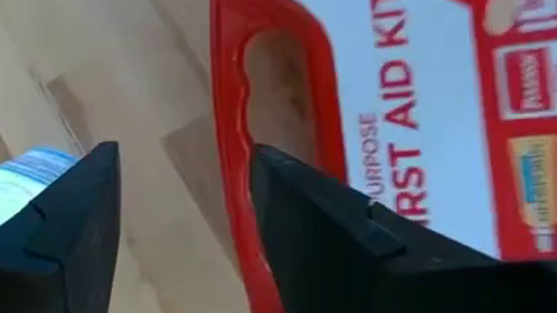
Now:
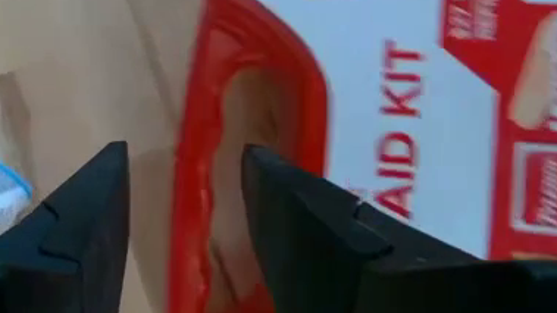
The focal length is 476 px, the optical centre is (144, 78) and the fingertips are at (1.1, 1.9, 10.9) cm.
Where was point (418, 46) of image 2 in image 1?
out of view
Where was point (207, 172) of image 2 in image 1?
[244, 126]
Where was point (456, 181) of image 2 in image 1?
[449, 91]
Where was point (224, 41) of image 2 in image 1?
[234, 17]
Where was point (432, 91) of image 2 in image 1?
[416, 21]
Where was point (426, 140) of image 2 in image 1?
[418, 62]
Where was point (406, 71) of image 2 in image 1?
[391, 8]
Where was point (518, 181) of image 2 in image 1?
[501, 80]
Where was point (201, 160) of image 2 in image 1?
[237, 116]
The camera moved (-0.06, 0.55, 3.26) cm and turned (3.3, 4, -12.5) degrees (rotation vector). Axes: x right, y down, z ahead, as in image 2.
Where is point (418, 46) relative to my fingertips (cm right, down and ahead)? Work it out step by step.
In image 1: out of view, so can't triangulate
Depth ~ 14.2 cm
Right of the camera = (x - centre x) * depth / focal length = (418 - 144) * 14.2 / 476 = 8.2 cm
Down from the camera = (y - centre y) * depth / focal length = (46 - 78) * 14.2 / 476 = -1.0 cm
From the fingertips = (right, down, depth) - fingertips = (8.2, -1.0, 14.2) - (1.1, 1.9, 10.9) = (7.1, -2.9, 3.3) cm
Would the fingertips close on that exact spot? no
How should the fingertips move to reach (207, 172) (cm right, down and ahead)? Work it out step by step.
In image 1: (244, 126)
Lens distortion: small
Without the rotation = (244, 126) rotated by (-3.3, -4, 12.5) degrees = (195, 170)
Parallax in x = 195 - 207 = -12 px
Pixels from centre = 195 - 144 = 51 px
Depth = (focal length * move right - pixels from centre * move ahead) / parallax = (476 * (-0.06) - 51 * 3.26) / (-12) = (-28.56 - 166.26) / (-12) = -194.82 / (-12) = 16.2 cm
Right of the camera = (x - centre x) * depth / focal length = (207 - 144) * 16.2 / 476 = 2.1 cm
Down from the camera = (y - centre y) * depth / focal length = (172 - 78) * 16.2 / 476 = 3.2 cm
From the fingertips = (right, down, depth) - fingertips = (2.1, 3.2, 16.2) - (1.1, 1.9, 10.9) = (1.0, 1.3, 5.3) cm
Would the fingertips close on that exact spot? no
